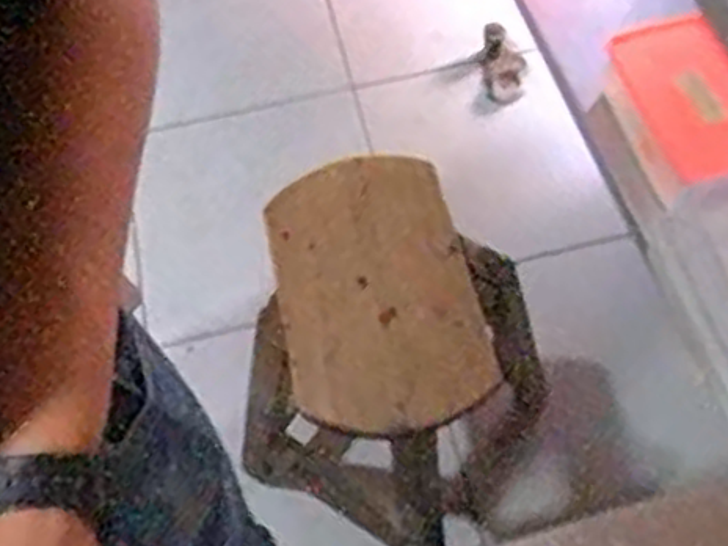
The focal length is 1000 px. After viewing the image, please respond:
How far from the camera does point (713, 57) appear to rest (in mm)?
1127

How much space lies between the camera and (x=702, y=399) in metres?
1.38

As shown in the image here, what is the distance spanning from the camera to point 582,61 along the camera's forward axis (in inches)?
48.09

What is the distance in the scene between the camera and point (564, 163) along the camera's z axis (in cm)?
154.0

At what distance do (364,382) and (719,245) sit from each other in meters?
0.42

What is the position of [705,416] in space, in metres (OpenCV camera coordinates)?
(0.464, 0.191, 1.374)

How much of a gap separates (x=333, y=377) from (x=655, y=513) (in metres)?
0.42

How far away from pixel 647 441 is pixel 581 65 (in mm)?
550

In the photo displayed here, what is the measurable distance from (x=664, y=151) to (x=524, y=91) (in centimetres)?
52.9

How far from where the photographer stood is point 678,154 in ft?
3.70

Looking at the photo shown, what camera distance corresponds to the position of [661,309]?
1.41m

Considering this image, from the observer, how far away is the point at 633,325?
1437 millimetres

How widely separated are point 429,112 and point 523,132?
0.17 meters

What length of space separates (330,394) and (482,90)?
0.85 m

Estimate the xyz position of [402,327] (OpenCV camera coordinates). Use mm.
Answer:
(39, 50, 990)

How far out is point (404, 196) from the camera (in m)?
1.06

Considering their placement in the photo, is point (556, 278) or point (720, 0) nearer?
point (720, 0)

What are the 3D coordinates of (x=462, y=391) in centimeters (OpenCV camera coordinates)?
(9.2, 10.7, 94.4)

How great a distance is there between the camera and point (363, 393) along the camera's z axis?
95.7 centimetres
